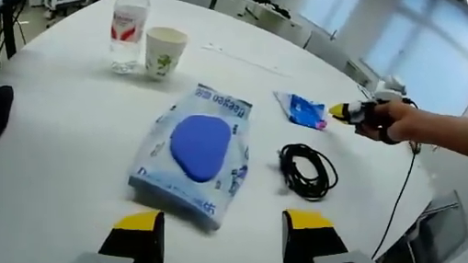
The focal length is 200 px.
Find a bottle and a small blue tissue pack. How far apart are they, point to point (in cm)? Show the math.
Bottle: at (132, 5), depth ≈ 21.7 cm
Small blue tissue pack: at (192, 157), depth ≈ 22.4 cm
Offset across the image ≈ 23.3 cm
Depth offset = 22.4 - 21.7 = 0.7 cm
Distance = sqrt(offset across the image^2 + depth offset^2) = sqrt(23.3^2 + 0.7^2) = 23.3 cm
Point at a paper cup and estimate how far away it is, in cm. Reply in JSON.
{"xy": [165, 42], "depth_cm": 26.3}
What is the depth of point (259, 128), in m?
0.337
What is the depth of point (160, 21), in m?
0.537
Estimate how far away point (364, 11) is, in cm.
206.5
